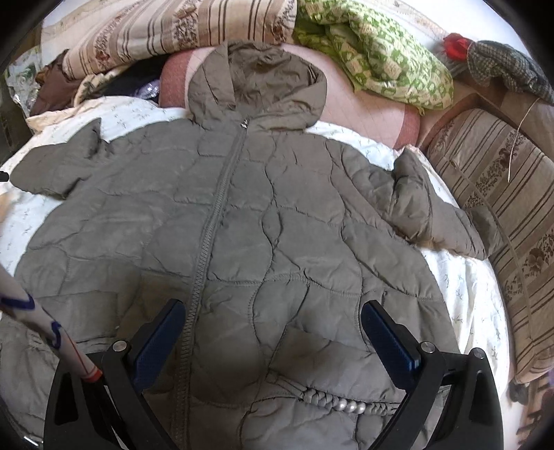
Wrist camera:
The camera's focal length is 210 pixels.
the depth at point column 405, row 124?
48.5 cm.

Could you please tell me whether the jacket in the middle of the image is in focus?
Yes, the jacket looks reasonably sharp, with its creases and seams clearly visible.

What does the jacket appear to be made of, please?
Wrinkled woven fabric

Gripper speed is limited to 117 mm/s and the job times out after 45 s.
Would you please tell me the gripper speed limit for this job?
117 mm/s

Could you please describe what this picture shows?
A dark grey-brown jacket is spread out on a bed with a white patterned sheet, with pillows and folded fabrics around it and the gripper's jaws at the bottom of the view.

